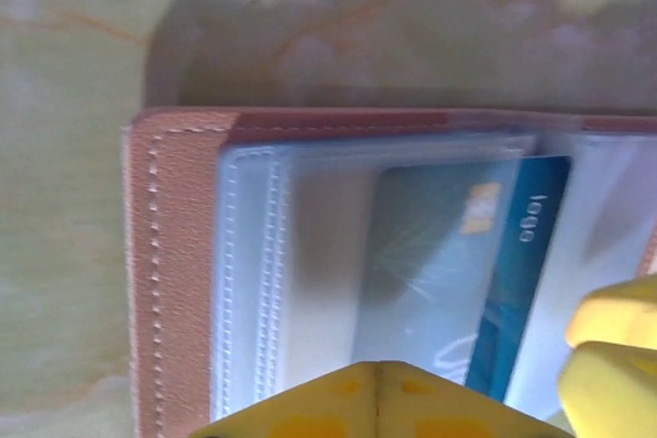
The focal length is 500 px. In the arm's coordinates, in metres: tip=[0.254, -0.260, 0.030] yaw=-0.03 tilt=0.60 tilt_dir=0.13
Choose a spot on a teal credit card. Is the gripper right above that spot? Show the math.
Teal credit card: pixel (526, 245)
Where the gripper would land: (350, 328)
Offset right in the image ≈ 0.050 m
Offset up in the image ≈ 0.005 m
Image right, in the arm's axes = (cos(yaw), sin(yaw)) = (cos(-0.03), sin(-0.03)) = (1.000, -0.030)
Image up, in the arm's axes = (-sin(yaw), cos(yaw)) = (0.030, 1.000)
Move = offset right × image right + offset up × image up = 0.050 × (1.000, -0.030) + 0.005 × (0.030, 1.000) = (0.050, 0.004) m
New position = tip + move = (0.254, -0.260) + (0.050, 0.004) = (0.304, -0.256) m
Distance to move = √(0.050² + 0.004²) = 0.050 m
Lined up (within 0.02 m)? 0.050 ≥ 0.02, so no
